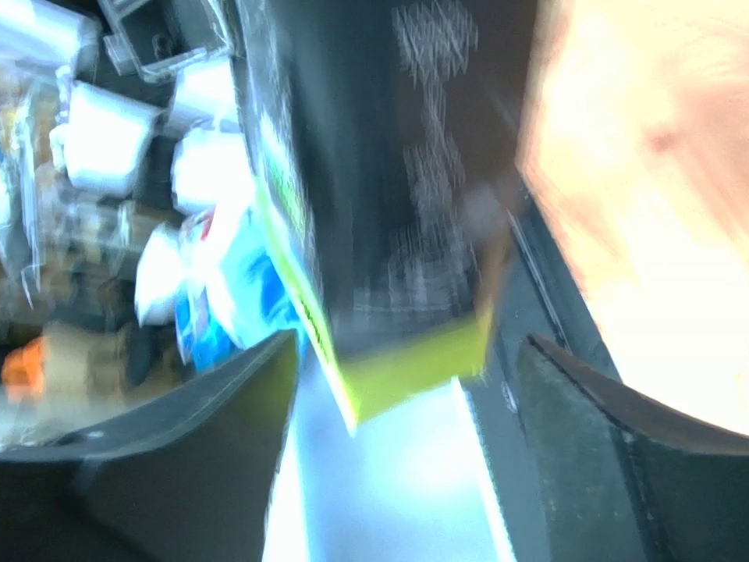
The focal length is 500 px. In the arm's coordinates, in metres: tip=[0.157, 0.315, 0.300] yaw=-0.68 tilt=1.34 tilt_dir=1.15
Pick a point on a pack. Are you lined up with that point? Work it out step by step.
Pack: pixel (383, 211)
Where the gripper would land if lowered straight down: (405, 337)
Offset right in the image: about 0.032 m, ignoring height (the point only appears left of the landing spot because of the viewpoint)
Offset up in the image: about 0.017 m
Image right, in the arm's axes = (cos(yaw), sin(yaw)) = (cos(-0.68), sin(-0.68)) = (0.778, -0.629)
Image up, in the arm's axes = (-sin(yaw), cos(yaw)) = (0.629, 0.778)
Move = offset right * image right + offset up * image up = 0.032 * (0.778, -0.629) + 0.017 * (0.629, 0.778) = (0.036, -0.007) m
Target = tip + move = (0.157, 0.315) + (0.036, -0.007) = (0.193, 0.308) m
Length of the move = sqrt(0.036^2 + (-0.007)^2) = 0.037 m
Lined up (within 0.02 m)? 0.037 >= 0.02, so no
